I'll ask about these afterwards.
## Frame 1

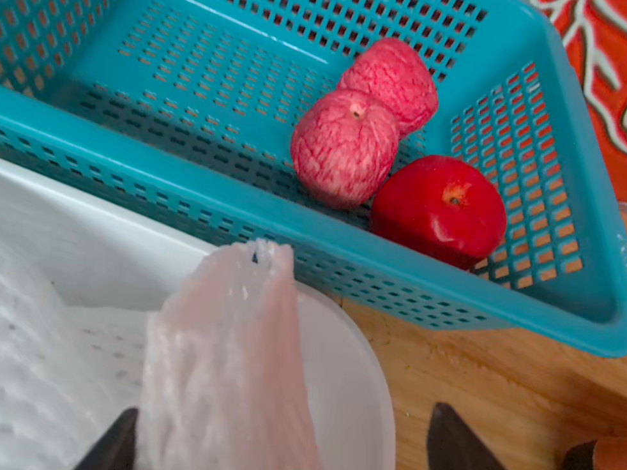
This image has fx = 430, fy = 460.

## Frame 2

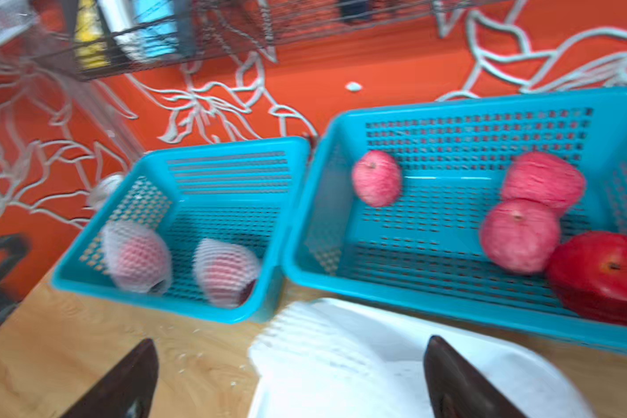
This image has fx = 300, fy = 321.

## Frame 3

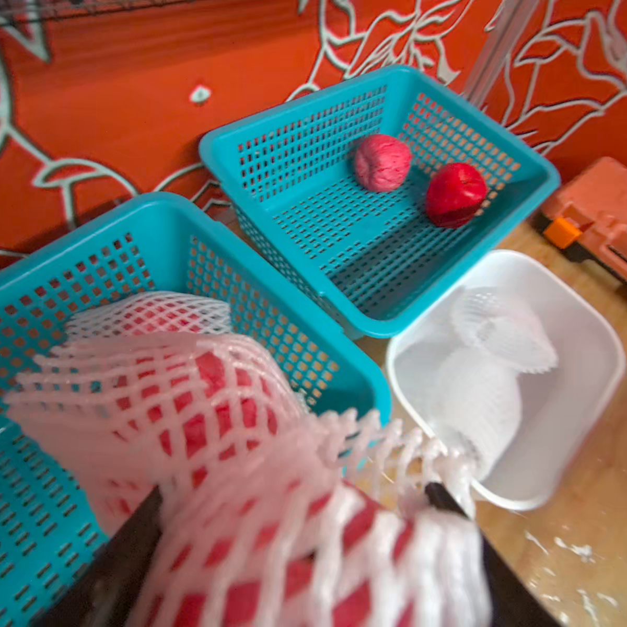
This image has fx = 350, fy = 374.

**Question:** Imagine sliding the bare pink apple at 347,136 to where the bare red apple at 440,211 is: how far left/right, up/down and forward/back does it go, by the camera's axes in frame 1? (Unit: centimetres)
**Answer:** 5.1 to the right, 4.0 down, 1.1 back

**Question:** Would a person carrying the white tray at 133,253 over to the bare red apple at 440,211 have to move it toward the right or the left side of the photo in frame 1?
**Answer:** right

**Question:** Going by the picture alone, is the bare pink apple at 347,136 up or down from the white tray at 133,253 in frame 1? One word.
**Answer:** up

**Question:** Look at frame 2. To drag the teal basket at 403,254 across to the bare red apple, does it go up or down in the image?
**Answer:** up

